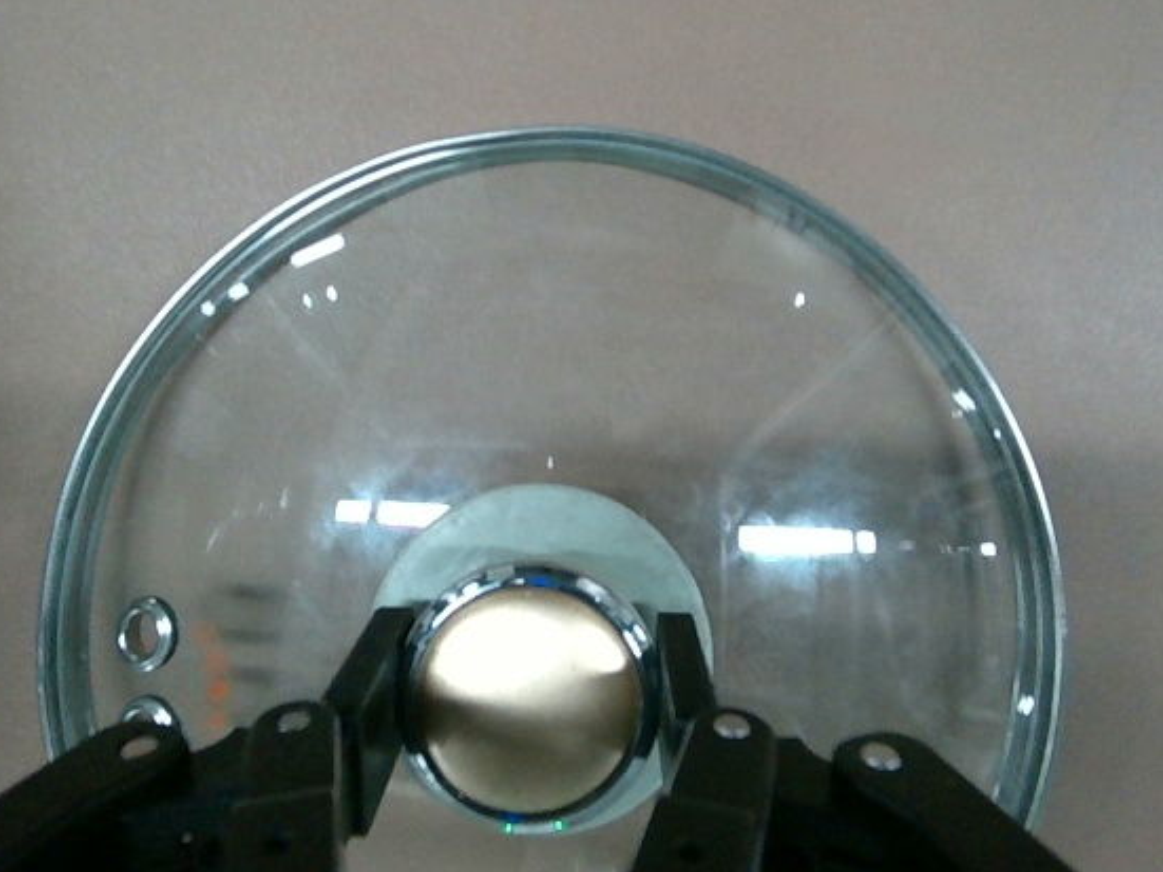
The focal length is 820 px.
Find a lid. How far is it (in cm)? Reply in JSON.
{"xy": [589, 355], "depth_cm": 20.8}
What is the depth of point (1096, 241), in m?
0.21
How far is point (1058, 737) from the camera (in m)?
0.19
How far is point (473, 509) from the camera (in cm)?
16.7
